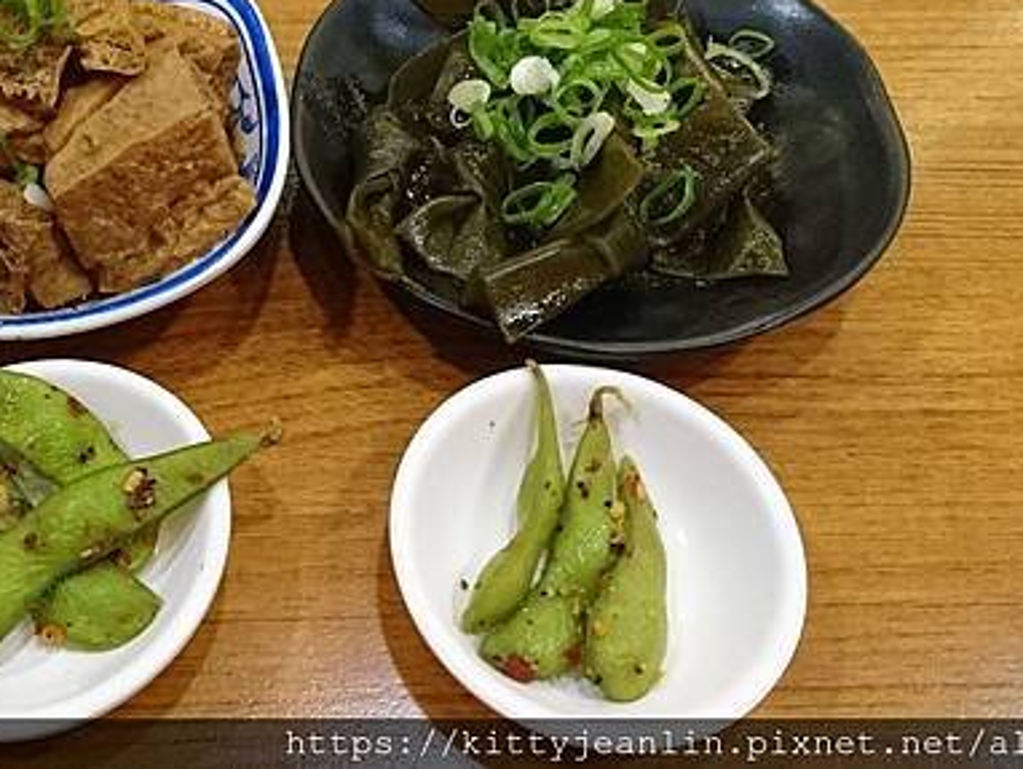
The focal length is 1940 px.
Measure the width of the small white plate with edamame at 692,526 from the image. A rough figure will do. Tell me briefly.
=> Around 3 inches, I'd say.
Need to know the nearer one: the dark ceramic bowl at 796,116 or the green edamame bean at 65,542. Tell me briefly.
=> the green edamame bean
